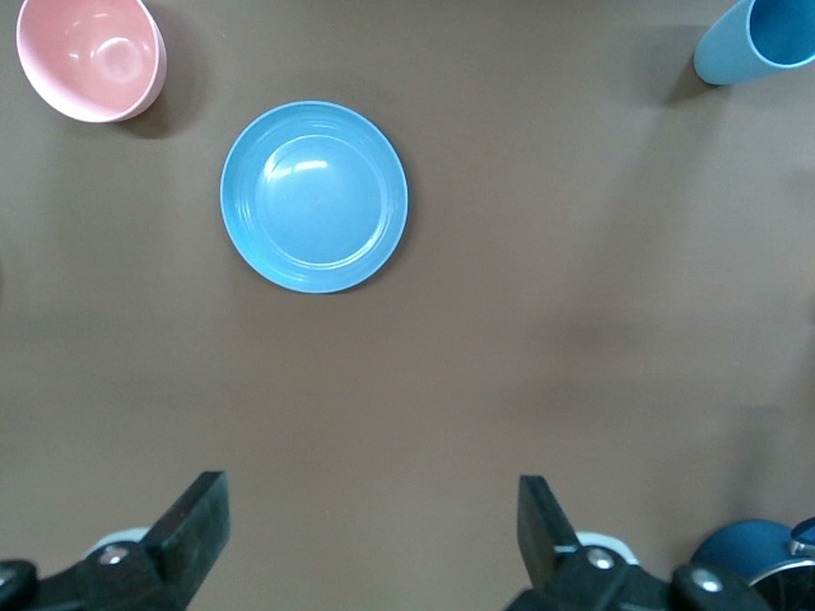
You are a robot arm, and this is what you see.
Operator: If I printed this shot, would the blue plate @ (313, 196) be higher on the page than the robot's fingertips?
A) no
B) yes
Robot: B)
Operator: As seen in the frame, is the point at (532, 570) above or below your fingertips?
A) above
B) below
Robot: B)
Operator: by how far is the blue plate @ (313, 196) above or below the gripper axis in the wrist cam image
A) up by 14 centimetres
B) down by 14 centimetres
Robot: A)
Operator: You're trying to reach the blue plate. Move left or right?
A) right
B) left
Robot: B)
